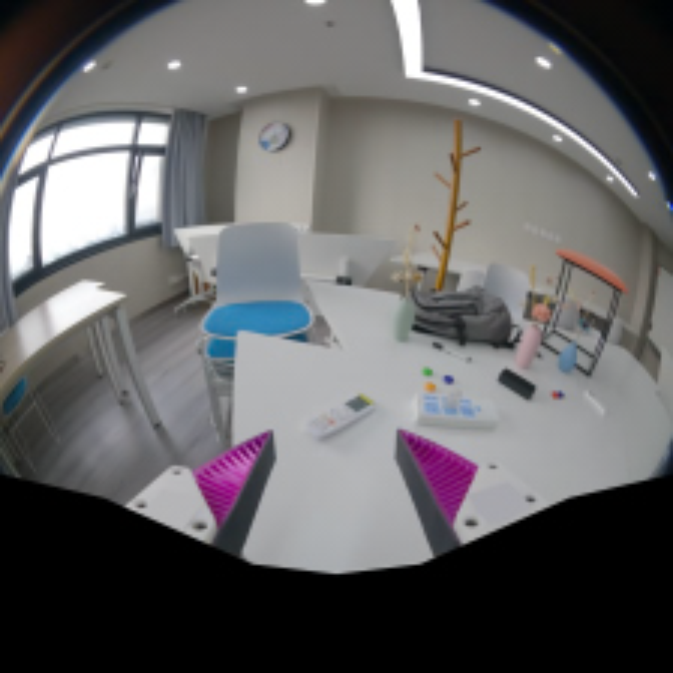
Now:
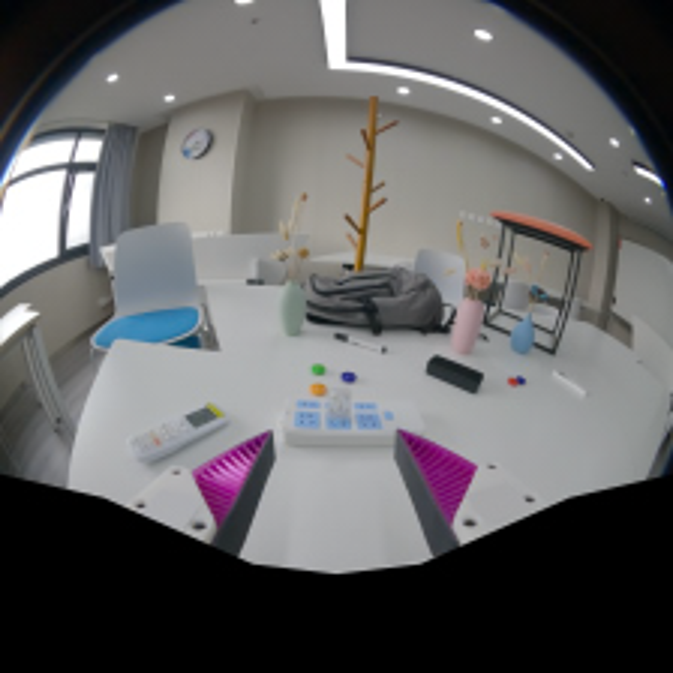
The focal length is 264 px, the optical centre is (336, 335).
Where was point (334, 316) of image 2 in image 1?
[433, 328]
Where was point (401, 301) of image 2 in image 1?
[482, 321]
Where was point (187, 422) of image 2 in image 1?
[348, 407]
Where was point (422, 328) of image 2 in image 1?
[495, 343]
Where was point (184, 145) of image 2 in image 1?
[261, 137]
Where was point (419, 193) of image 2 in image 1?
[488, 203]
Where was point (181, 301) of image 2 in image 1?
[284, 296]
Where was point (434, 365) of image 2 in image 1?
[503, 375]
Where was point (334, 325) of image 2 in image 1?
[432, 335]
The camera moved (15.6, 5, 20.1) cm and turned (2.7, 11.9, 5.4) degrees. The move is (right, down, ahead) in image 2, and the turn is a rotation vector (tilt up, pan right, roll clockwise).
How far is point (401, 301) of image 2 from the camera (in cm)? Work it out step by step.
Match in image 1: (482, 321)
Lens distortion: too large to triangulate
Depth by eye ~ 75.8 cm
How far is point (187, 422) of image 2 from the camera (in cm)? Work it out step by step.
Match in image 1: (348, 407)
Lens distortion: too large to triangulate
Depth by eye ~ 33.5 cm
